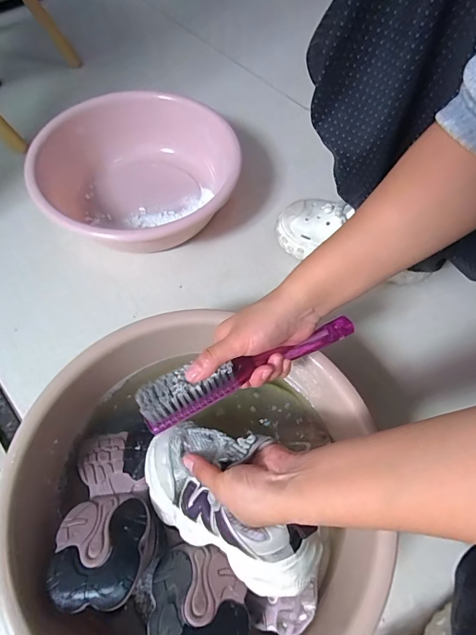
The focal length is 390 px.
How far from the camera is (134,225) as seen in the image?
0.687 metres

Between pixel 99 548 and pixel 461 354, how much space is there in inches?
21.41

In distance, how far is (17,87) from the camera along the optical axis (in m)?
0.906

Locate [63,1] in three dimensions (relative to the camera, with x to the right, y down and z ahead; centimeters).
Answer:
(-50.1, -91.1, 111.0)

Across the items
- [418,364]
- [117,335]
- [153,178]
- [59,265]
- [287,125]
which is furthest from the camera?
[287,125]

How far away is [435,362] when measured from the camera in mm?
579

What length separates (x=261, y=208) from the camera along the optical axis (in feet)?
2.387

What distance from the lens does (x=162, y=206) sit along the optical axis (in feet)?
2.317

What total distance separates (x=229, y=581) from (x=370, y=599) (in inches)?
4.93

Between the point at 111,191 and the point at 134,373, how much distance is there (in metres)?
0.413

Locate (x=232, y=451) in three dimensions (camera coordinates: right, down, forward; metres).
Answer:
(-0.006, 0.137, 0.393)

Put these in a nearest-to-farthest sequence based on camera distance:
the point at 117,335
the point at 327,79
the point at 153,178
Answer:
1. the point at 327,79
2. the point at 117,335
3. the point at 153,178

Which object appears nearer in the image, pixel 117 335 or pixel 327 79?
pixel 327 79

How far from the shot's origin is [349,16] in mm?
330

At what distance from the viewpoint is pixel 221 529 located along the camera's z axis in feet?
1.151

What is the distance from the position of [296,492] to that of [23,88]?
41.98 inches

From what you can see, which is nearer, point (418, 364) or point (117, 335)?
point (117, 335)

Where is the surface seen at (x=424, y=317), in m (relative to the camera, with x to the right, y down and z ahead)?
(0.293, -0.001, 0.606)

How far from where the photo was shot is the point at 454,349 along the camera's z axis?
23.25 inches

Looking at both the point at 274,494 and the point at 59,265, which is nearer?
the point at 274,494

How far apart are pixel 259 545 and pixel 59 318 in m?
0.441

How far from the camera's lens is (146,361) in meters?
0.484

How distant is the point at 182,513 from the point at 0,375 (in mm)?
346
